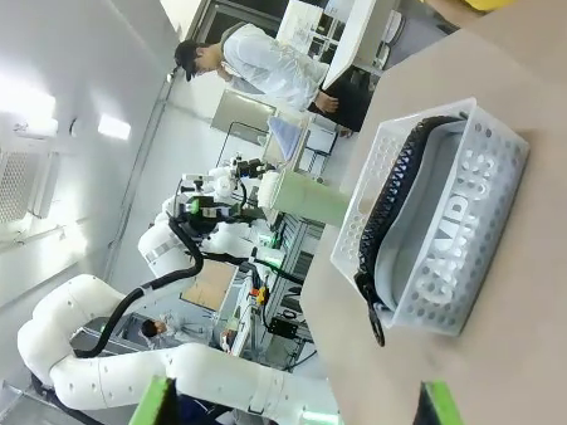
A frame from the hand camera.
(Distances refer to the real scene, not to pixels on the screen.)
- point [66, 208] to point [177, 118] dist: 201 cm
- distance camera to point [177, 118]: 518 cm
- point [529, 312] distance from point [210, 147]: 515 cm
- point [28, 260] or point [392, 371] in front: point [392, 371]
- point [210, 147] camera depth: 528 cm
- camera range to point [66, 208]: 359 cm
- point [529, 312] distance from lens: 31 cm
